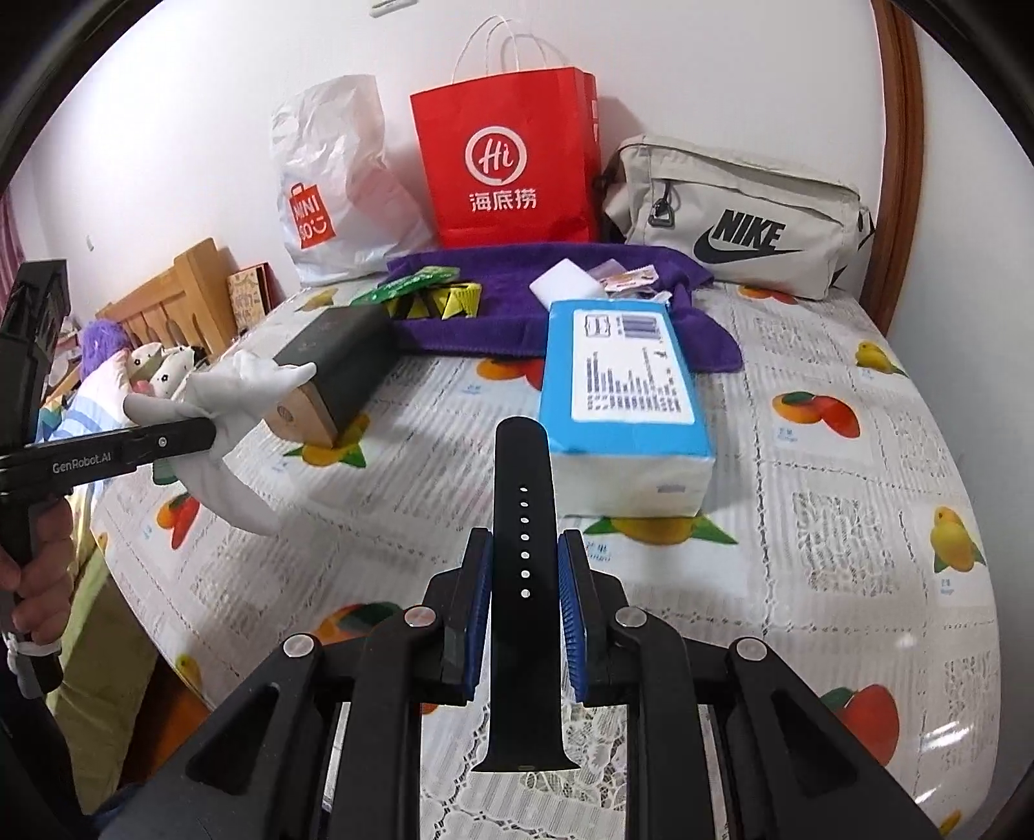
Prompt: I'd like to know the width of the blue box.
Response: Probably around 85 mm.

